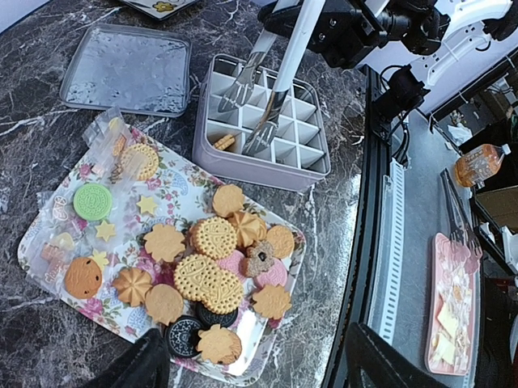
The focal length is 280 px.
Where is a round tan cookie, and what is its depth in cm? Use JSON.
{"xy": [229, 198], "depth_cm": 33.1}
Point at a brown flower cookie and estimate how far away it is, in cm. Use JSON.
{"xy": [164, 244], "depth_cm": 28.1}
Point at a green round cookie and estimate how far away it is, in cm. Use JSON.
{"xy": [92, 197], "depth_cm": 27.1}
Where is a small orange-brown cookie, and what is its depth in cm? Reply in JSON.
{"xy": [220, 347], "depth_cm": 25.5}
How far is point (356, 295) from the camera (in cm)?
38.1
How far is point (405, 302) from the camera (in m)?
0.42
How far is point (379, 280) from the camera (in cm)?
40.8
